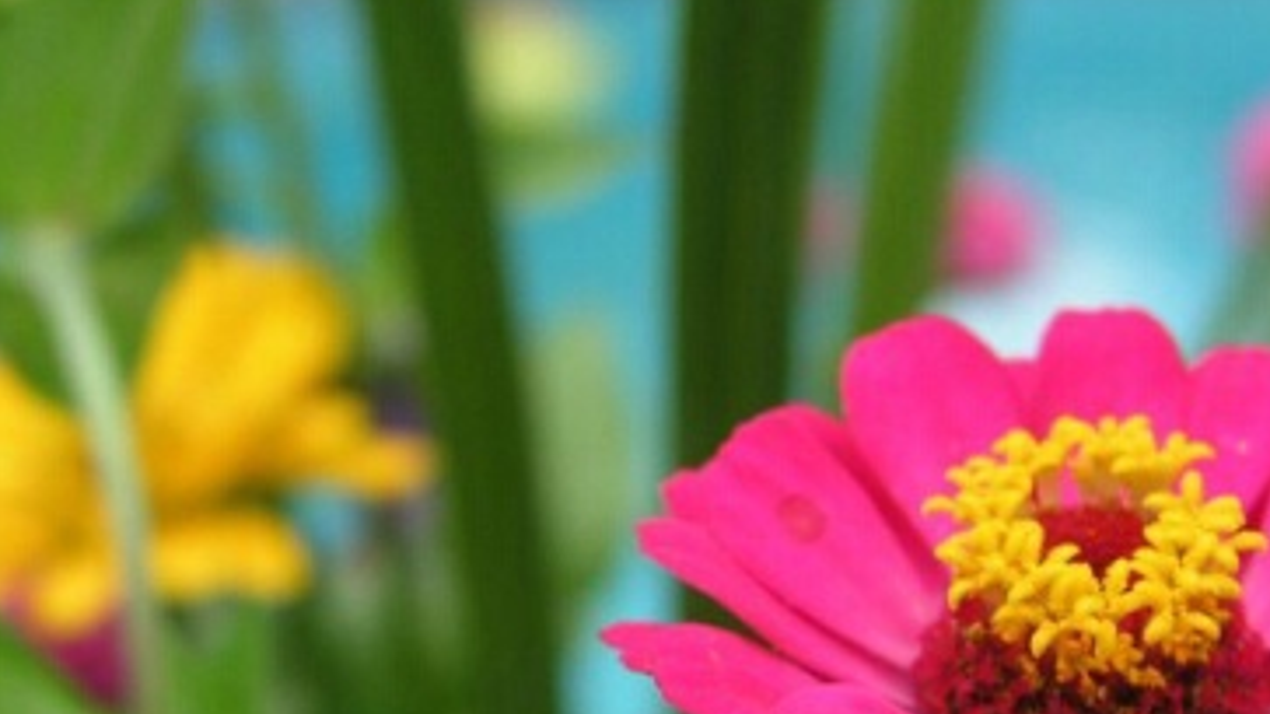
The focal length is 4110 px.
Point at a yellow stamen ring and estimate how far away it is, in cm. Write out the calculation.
Location: (1096, 551)
Edges: (925, 505), (1236, 582)
Apparent span = sqrt((1236 - 925)**2 + (582 - 505)**2) = 320 px
Actual span ~ 2.0 cm
Distance = focal length * actual span / apparent span = 4110 * 2.0 / 320 = 25.7 cm
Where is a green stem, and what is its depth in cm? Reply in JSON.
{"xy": [127, 516], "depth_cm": 31.0}
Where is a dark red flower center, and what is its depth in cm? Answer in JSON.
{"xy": [1096, 624], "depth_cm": 25.2}
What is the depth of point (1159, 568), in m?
0.252
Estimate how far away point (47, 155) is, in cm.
32.6
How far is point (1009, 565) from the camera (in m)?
0.253
